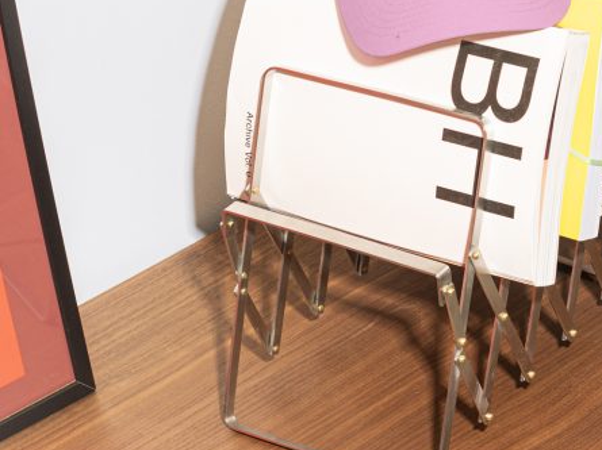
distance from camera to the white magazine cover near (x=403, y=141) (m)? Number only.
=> 1.45
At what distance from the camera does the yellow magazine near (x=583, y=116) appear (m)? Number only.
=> 1.48
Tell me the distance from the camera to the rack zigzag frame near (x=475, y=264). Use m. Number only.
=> 1.44
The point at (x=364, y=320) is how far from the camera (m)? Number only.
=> 1.58
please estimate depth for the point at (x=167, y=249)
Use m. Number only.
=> 1.64
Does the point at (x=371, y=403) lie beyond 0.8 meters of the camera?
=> yes
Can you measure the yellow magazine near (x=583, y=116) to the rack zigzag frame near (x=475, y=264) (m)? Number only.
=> 0.12
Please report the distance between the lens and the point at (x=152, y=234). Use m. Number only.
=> 1.62
